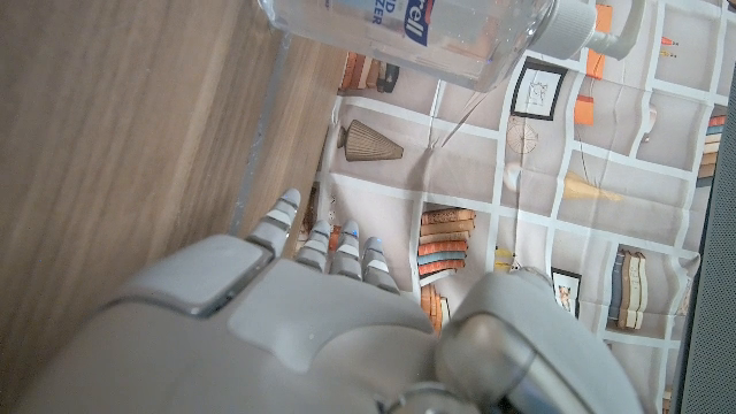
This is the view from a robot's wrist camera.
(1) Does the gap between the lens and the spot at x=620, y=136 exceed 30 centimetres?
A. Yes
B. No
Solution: A
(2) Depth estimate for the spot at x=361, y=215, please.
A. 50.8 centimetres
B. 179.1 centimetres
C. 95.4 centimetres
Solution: A
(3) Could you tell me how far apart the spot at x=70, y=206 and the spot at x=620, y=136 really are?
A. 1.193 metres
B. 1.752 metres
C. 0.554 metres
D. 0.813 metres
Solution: D
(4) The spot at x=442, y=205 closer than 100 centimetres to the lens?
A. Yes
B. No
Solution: A
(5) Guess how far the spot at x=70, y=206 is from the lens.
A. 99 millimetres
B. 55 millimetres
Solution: A
